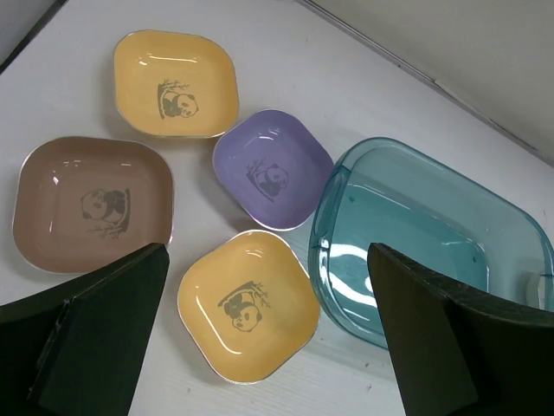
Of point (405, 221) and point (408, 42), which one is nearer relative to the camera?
point (405, 221)

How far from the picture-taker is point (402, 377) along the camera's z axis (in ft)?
0.369

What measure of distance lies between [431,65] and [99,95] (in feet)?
1.785

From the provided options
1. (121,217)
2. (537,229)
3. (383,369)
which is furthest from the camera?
(537,229)

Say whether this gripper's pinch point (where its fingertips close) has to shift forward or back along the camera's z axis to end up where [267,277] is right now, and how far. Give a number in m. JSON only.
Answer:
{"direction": "forward", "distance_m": 0.261}

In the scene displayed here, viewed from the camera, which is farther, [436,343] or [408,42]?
[408,42]

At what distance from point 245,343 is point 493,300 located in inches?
13.32

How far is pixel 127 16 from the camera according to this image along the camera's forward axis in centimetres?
44.1

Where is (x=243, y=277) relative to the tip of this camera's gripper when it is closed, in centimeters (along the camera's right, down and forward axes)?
(-3.7, 6.0, 25.2)

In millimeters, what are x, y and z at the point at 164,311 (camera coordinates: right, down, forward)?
(-123, 106, 363)

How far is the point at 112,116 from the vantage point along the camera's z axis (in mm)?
399

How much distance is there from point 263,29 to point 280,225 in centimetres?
31.1

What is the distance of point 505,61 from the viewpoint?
554 millimetres

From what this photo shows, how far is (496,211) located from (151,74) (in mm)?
512

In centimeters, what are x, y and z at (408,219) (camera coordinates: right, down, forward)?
(19.5, 1.0, 51.1)

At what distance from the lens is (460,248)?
20.95 inches

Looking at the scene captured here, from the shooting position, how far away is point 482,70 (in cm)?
58.2

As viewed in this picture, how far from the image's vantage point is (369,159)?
1.465ft

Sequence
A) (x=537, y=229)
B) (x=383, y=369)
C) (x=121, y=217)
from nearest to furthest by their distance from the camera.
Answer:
(x=121, y=217)
(x=383, y=369)
(x=537, y=229)

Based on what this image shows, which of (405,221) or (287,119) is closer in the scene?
(287,119)

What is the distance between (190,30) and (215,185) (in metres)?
0.230

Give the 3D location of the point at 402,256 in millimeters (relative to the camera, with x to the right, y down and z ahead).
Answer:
(44, 16, 122)

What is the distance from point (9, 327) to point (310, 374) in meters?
0.386

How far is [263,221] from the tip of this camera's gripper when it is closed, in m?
0.273

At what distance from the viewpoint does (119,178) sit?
1.252 feet

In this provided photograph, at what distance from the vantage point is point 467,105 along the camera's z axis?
0.635 metres

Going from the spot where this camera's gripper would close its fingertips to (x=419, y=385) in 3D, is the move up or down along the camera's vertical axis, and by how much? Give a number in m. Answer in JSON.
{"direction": "down", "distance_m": 0.034}
